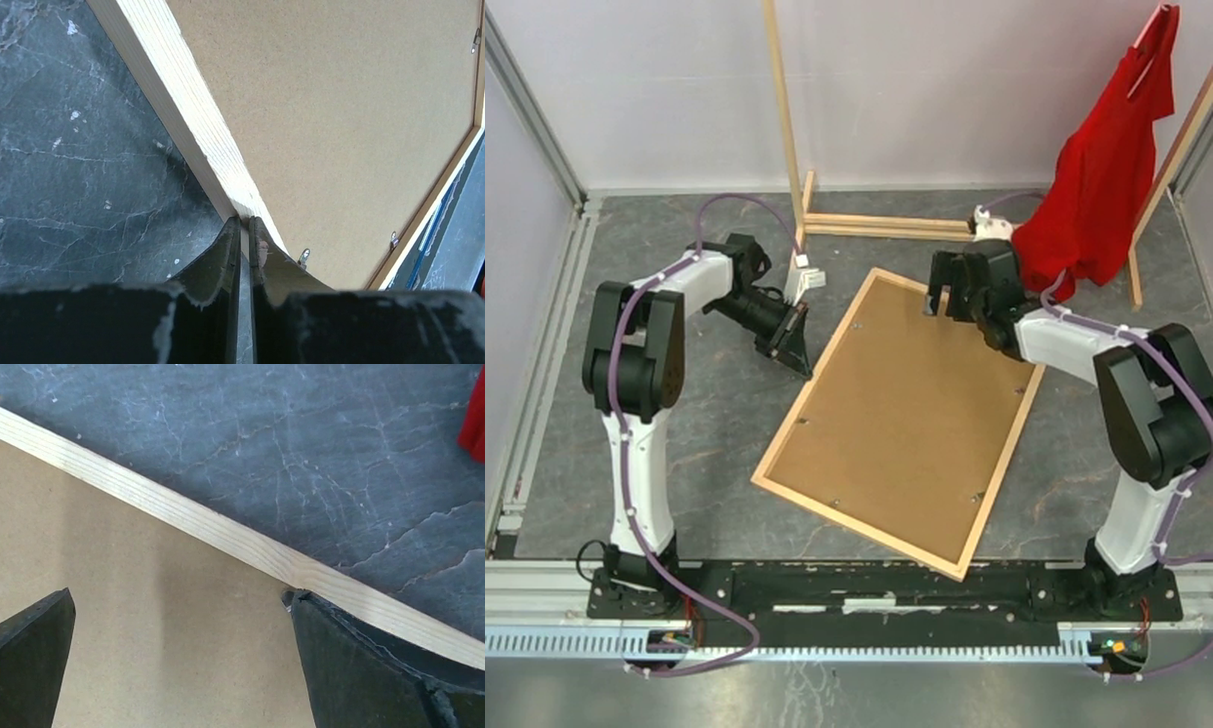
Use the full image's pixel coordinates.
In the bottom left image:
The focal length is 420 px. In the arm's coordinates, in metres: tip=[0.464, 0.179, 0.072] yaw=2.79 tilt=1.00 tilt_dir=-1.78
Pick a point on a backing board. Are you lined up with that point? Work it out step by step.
Backing board: pixel (165, 627)
Going straight down, the gripper lands at: (207, 597)
Gap right in the image ≈ -0.021 m
Gap up in the image ≈ -0.015 m
Image right, in the arm's axes = (cos(yaw), sin(yaw)) = (cos(2.79), sin(2.79)) = (-0.939, 0.344)
Image up, in the arm's axes = (-sin(yaw), cos(yaw)) = (-0.344, -0.939)
Move = gap right × image right + gap up × image up = -0.021 × (-0.939, 0.344) + (-0.015) × (-0.344, -0.939) = (0.025, 0.007) m
New position = tip + move = (0.464, 0.179) + (0.025, 0.007) = (0.489, 0.186) m
Length of the move = √(0.025² + 0.007²) = 0.026 m
Lined up (within 0.02 m)? 0.026 ≥ 0.02, so no
